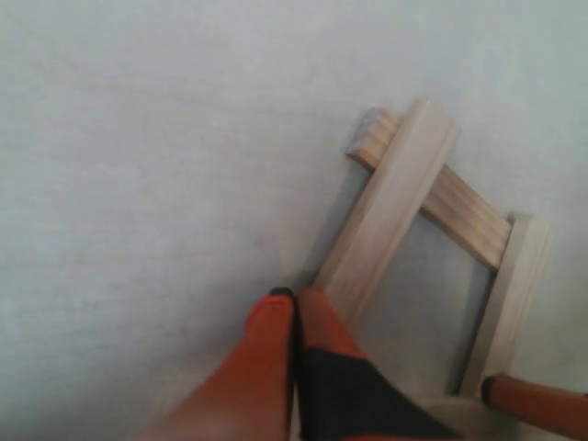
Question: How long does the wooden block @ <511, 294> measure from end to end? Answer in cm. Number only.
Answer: 7.2

